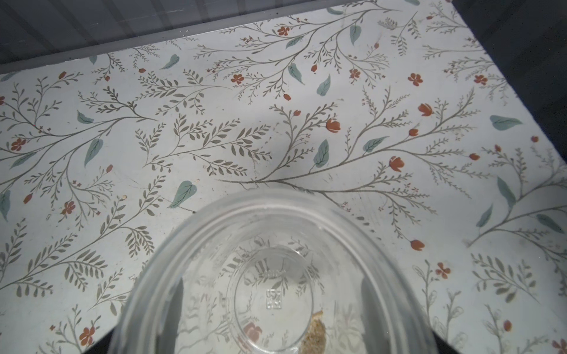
What's the remaining forward stroke to the lid seen at x=268, y=277? A rough figure will do. around 58 mm
how much do we shift the wrist sideways to center the fingers on the lid seen at x=268, y=277
A rough figure will do. left: 6 mm
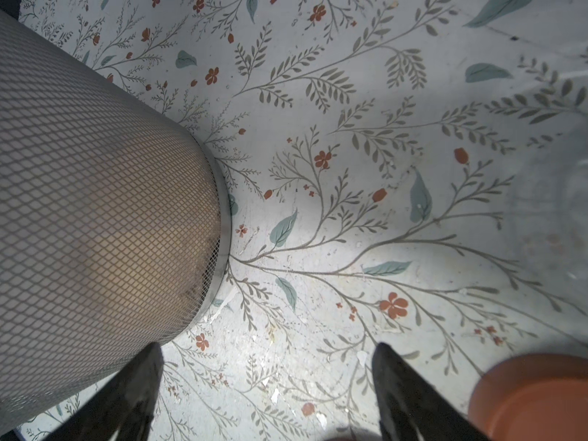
What's the remaining forward stroke to the terracotta lid seen at x=543, y=397? A rough figure will do. around 6 mm
how much do we shift the wrist sideways to center the fingers on the terracotta lid seen at x=543, y=397
A rough figure will do. right: 126 mm
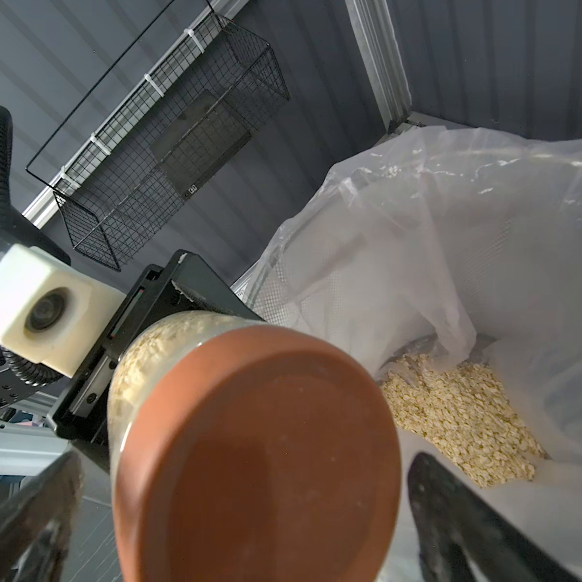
how much do we shift the wrist sideways to center the fingers on the terracotta lid seen at x=261, y=471
A rough figure will do. right: 2 mm
